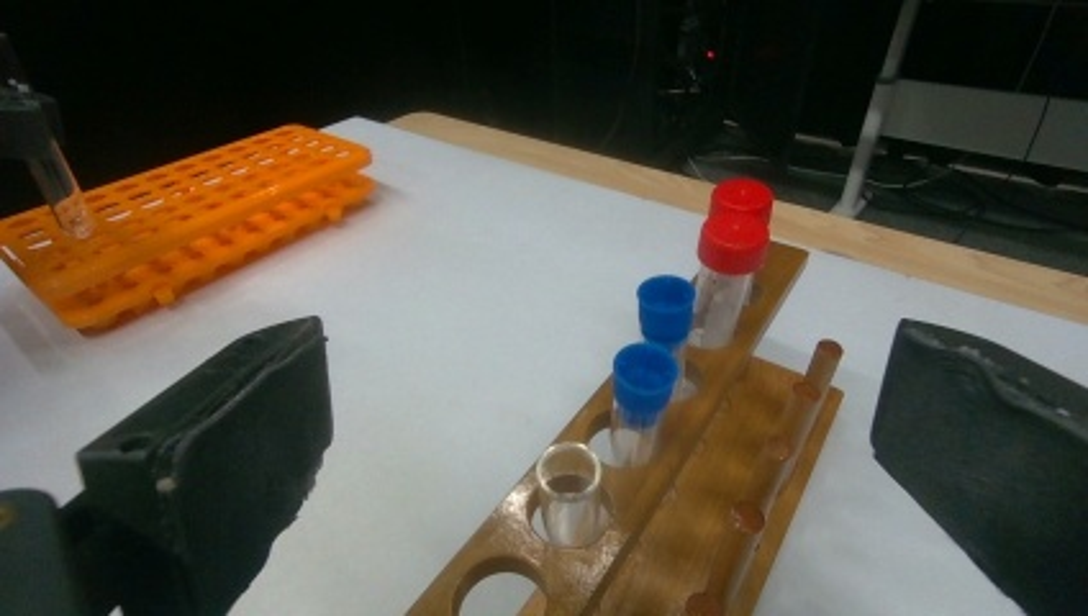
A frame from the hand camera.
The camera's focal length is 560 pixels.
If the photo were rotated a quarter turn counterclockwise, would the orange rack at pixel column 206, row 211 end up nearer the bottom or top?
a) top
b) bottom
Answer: b
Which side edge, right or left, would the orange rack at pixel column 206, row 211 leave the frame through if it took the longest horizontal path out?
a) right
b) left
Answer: a
